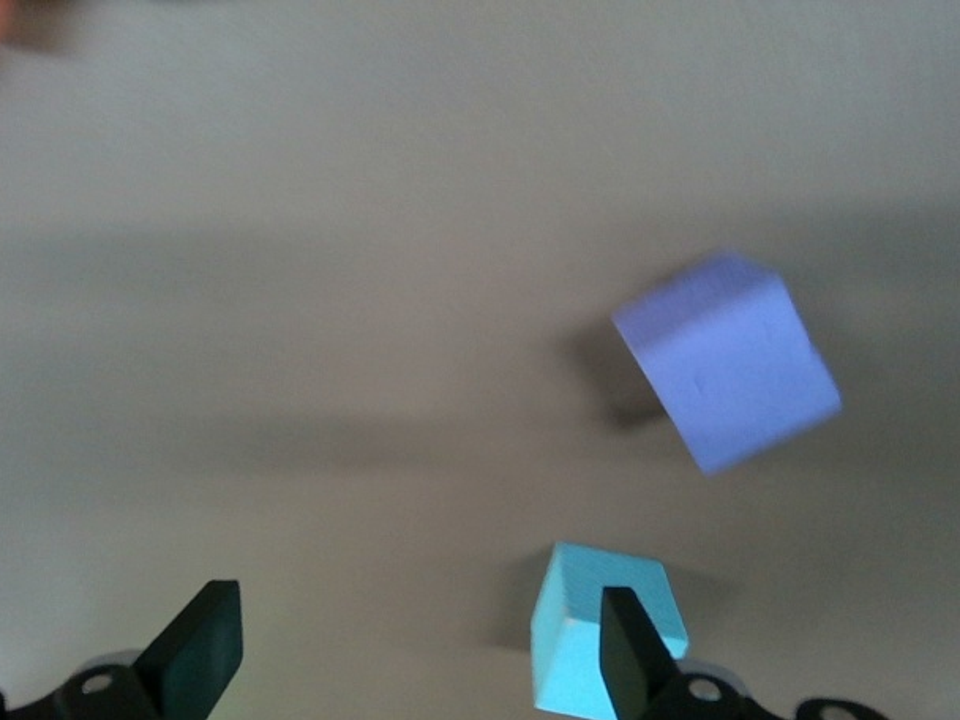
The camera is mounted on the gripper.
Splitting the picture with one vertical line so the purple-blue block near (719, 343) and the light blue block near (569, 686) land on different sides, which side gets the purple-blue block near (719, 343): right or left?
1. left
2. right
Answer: 2. right
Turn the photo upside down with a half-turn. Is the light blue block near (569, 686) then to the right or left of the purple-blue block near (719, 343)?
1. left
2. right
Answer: 2. right
